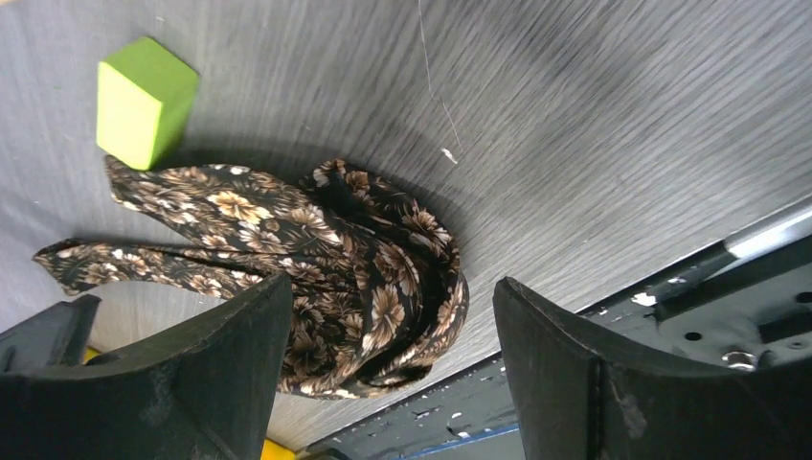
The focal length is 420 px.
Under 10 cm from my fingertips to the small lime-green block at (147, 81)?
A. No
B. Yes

A

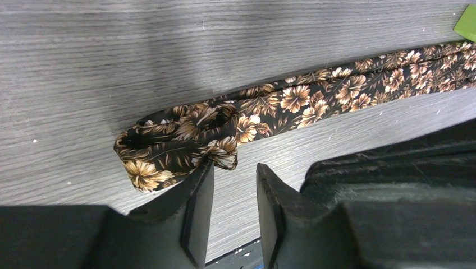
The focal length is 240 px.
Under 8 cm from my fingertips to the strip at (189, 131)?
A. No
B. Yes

B

